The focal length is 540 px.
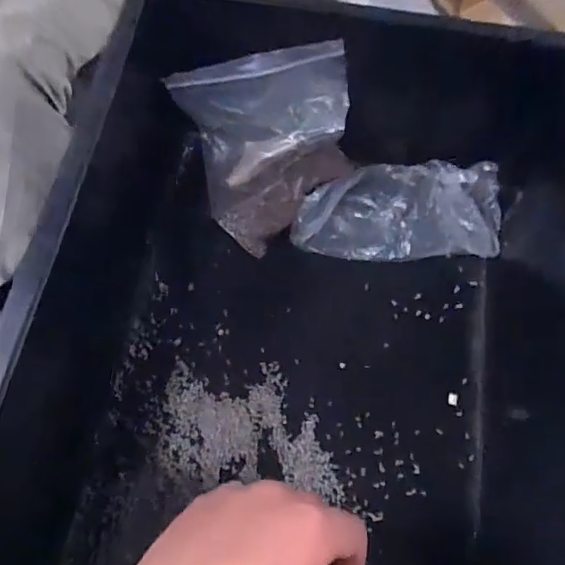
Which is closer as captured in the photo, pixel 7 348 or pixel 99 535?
pixel 7 348

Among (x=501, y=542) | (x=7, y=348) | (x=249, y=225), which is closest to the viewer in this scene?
(x=7, y=348)

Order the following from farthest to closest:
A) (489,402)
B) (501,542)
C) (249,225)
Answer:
(249,225) > (489,402) > (501,542)

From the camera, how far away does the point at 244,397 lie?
45.5 cm

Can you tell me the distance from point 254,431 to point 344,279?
0.513ft

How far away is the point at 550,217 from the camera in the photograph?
451mm

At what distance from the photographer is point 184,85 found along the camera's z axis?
1.431 feet

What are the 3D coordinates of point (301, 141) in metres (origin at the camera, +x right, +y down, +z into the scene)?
(0.016, -0.119, 0.452)

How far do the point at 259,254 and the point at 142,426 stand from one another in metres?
0.183

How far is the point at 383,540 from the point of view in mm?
420

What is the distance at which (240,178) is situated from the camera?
491mm

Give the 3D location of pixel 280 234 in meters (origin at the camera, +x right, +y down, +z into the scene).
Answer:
(-0.002, -0.045, 0.508)

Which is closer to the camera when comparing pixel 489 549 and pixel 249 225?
pixel 489 549

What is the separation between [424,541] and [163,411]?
0.230 meters

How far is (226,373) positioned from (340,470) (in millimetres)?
123

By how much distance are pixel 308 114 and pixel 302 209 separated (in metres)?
0.083

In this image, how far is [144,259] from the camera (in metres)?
0.490

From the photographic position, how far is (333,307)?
48.5cm

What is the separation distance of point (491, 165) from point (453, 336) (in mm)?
156

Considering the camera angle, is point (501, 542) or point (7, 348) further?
point (501, 542)

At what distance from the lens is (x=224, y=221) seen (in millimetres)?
504

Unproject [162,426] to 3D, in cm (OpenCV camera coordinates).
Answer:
(-9.9, 11.9, 44.4)

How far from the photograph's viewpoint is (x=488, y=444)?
17.31 inches
